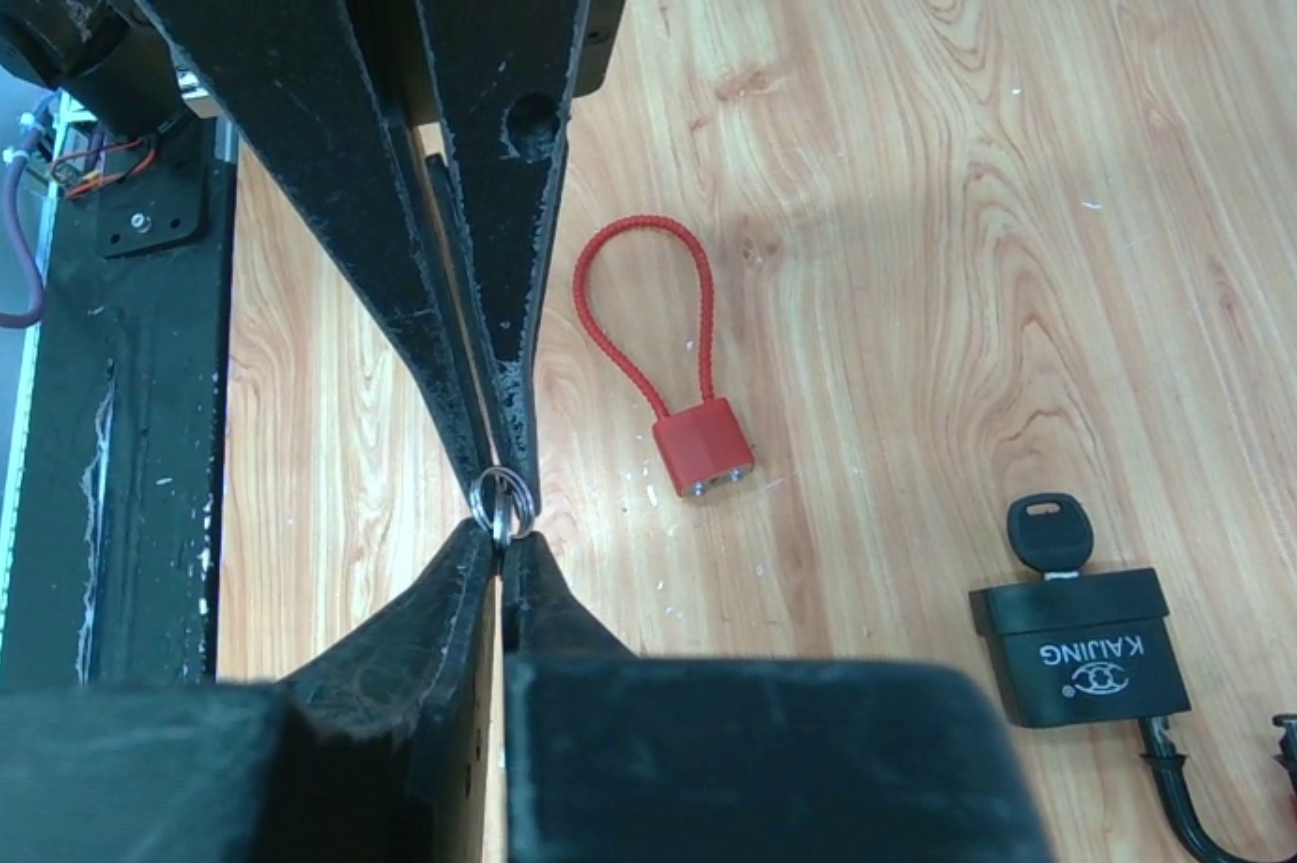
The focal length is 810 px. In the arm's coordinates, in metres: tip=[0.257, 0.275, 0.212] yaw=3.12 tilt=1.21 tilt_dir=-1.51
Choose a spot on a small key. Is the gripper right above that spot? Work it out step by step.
Small key: pixel (1048, 520)
Where the gripper would land: (623, 637)
Error right in the picture ~ 0.157 m
Error up in the picture ~ 0.036 m
Picture right, in the arm's axes = (cos(yaw), sin(yaw)) = (cos(3.12), sin(3.12)) = (-1.000, 0.022)
Picture up, in the arm's axes = (-sin(yaw), cos(yaw)) = (-0.022, -1.000)
Move = error right * picture right + error up * picture up = 0.157 * (-1.000, 0.022) + 0.036 * (-0.022, -1.000) = (-0.158, -0.033) m
Goal = tip + move = (0.257, 0.275) + (-0.158, -0.033) = (0.099, 0.242) m
Length of the move = sqrt((-0.158)**2 + (-0.033)**2) = 0.161 m
Lined up (within 0.02 m)? 0.161 >= 0.02, so no
